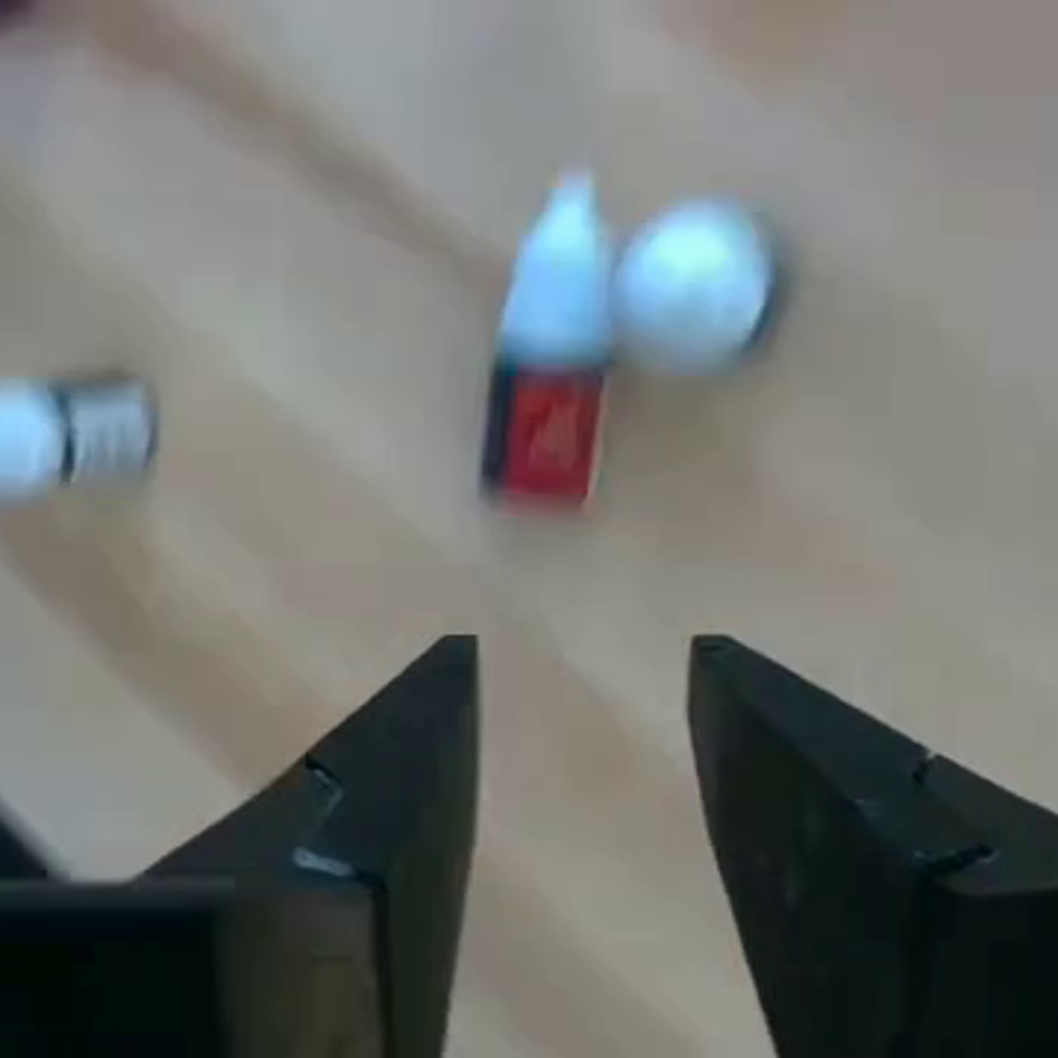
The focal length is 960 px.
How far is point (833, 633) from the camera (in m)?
0.154
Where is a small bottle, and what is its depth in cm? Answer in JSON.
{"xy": [553, 327], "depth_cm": 14.2}
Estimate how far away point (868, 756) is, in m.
0.076
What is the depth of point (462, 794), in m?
0.075
